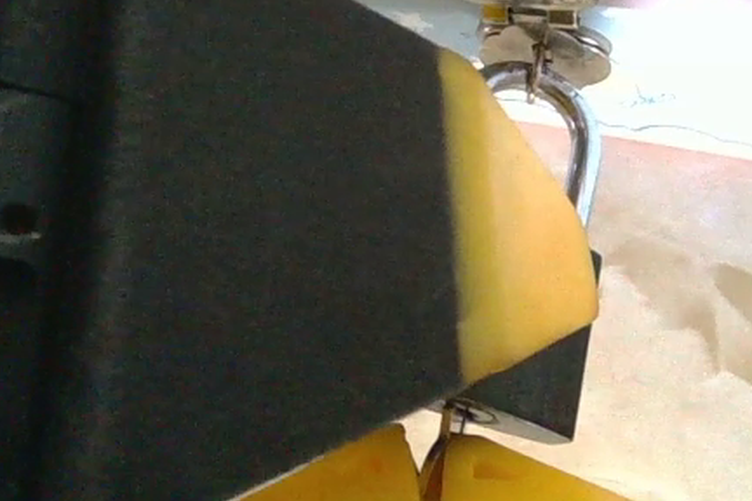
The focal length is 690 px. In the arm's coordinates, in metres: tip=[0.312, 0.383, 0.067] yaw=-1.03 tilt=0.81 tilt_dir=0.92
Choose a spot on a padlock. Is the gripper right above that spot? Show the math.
Padlock: pixel (542, 388)
Going straight down, the gripper lands at: (426, 471)
Offset right in the picture ≈ 0.016 m
Offset up in the picture ≈ 0.011 m
Picture right, in the arm's axes = (cos(yaw), sin(yaw)) = (cos(-1.03), sin(-1.03)) = (0.515, -0.857)
Picture up, in the arm's axes = (-sin(yaw), cos(yaw)) = (0.857, 0.515)
Move = offset right × picture right + offset up × picture up = 0.016 × (0.515, -0.857) + 0.011 × (0.857, 0.515) = (0.018, -0.008) m
Goal = tip + move = (0.312, 0.383) + (0.018, -0.008) = (0.330, 0.375) m
Length of the move = √(0.018² + (-0.008)²) = 0.01970 m
Lined up (within 0.02 m)? 0.01970 < 0.02, so yes
